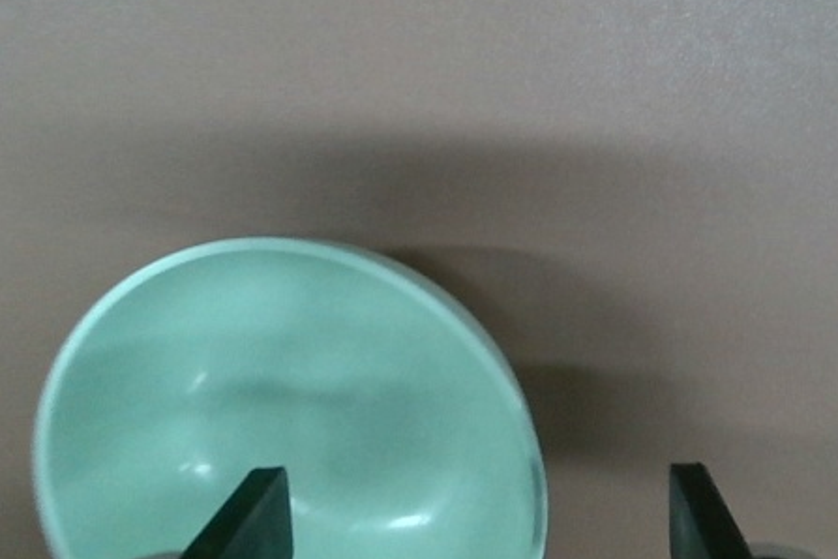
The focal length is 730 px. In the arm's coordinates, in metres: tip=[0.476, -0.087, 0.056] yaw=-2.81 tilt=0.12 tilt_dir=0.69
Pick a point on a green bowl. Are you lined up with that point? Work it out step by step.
Green bowl: at (291, 451)
Where the gripper would land: (508, 398)
Error right in the image ≈ -0.072 m
Error up in the image ≈ -0.025 m
Image right, in the arm's axes = (cos(yaw), sin(yaw)) = (cos(-2.81), sin(-2.81)) = (-0.946, -0.326)
Image up, in the arm's axes = (-sin(yaw), cos(yaw)) = (0.326, -0.946)
Move = error right × image right + error up × image up = -0.072 × (-0.946, -0.326) + (-0.025) × (0.326, -0.946) = (0.060, 0.047) m
Target = tip + move = (0.476, -0.087) + (0.060, 0.047) = (0.536, -0.040) m
Distance to move = √(0.060² + 0.047²) = 0.076 m
Lined up (within 0.02 m)? 0.076 ≥ 0.02, so no
